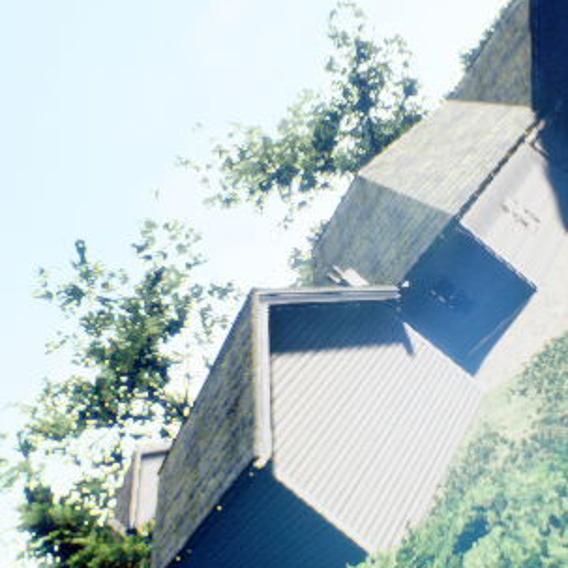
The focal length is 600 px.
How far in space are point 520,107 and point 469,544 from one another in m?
24.6

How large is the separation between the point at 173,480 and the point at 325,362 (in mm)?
8002

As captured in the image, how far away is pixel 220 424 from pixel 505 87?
2120 cm

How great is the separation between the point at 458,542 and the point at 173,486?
601 inches

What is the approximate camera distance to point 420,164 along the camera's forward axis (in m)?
23.5

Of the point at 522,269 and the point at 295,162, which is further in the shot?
the point at 295,162

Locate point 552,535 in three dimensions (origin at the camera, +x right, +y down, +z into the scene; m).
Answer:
(1.62, 1.52, 3.36)

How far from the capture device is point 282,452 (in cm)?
1189

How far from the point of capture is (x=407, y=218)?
20476 mm

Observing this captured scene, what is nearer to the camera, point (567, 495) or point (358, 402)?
point (567, 495)

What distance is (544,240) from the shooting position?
61.9 ft

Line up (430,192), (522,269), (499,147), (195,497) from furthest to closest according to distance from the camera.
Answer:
(499,147) → (430,192) → (522,269) → (195,497)

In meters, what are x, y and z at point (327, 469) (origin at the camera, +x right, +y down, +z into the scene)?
(0.93, 3.69, 11.95)

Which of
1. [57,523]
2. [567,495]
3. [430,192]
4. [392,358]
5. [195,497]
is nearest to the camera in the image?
[567,495]

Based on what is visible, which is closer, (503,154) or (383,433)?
(383,433)

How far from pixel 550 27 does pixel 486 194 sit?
857 centimetres

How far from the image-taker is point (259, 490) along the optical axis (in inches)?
486

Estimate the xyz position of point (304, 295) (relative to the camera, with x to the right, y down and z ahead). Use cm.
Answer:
(56, 25, 1363)

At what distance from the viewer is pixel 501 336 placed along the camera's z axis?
17418 millimetres

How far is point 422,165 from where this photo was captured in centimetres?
2318

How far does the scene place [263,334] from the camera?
12.7 metres

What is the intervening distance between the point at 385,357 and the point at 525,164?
38.2ft

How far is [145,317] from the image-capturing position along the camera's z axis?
3295cm
